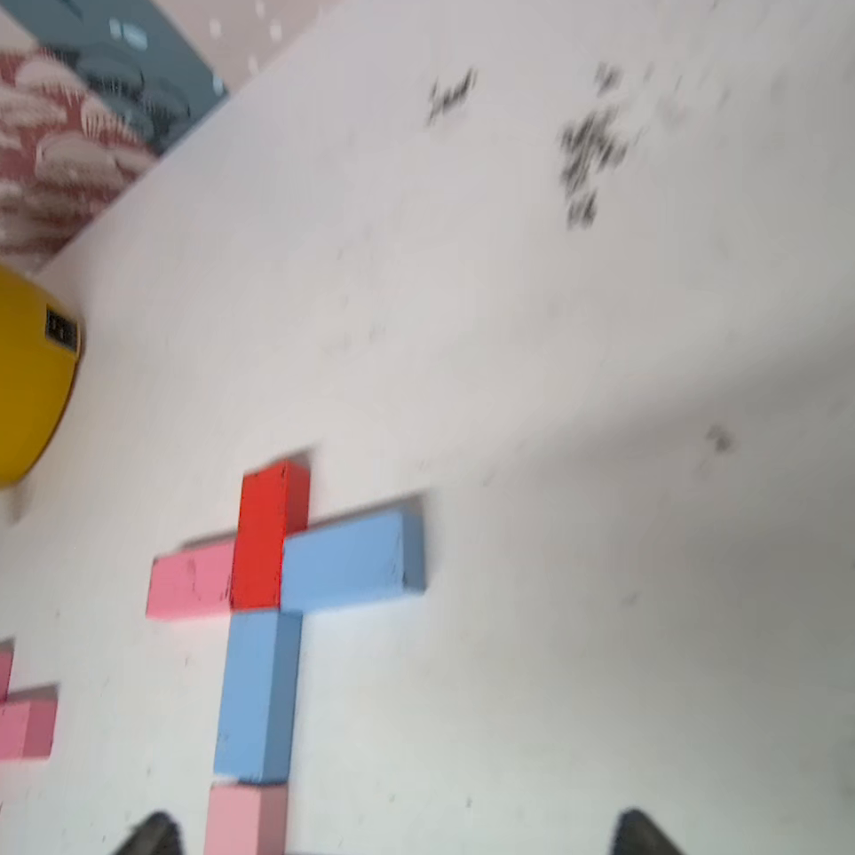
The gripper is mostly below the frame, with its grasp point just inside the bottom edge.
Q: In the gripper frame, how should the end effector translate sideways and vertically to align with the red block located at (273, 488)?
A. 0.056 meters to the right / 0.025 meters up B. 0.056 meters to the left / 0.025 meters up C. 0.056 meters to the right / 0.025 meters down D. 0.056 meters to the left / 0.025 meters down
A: D
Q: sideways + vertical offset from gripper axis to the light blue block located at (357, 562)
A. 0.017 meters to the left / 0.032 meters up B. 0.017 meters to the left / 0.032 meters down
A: B
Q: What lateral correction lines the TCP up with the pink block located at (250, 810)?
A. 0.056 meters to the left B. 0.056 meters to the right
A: A
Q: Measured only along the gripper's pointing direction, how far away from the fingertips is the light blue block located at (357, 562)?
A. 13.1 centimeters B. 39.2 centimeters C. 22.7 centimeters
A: A
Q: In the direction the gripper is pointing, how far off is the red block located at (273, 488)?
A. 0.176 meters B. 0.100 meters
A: A
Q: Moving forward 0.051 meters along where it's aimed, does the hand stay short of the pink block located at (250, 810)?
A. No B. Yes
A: B
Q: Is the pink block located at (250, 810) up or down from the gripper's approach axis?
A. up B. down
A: B
